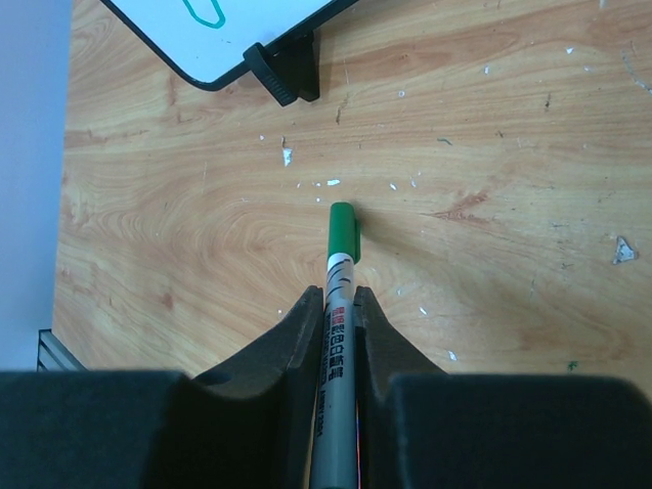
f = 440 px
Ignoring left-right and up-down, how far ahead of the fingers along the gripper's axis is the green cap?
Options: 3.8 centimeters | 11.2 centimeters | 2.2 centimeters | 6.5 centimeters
3.8 centimeters

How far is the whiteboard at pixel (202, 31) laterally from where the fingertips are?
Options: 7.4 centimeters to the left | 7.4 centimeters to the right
7.4 centimeters to the left

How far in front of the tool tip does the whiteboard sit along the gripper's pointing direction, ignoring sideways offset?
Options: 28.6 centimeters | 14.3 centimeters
14.3 centimeters

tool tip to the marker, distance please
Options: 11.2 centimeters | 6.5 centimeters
6.5 centimeters

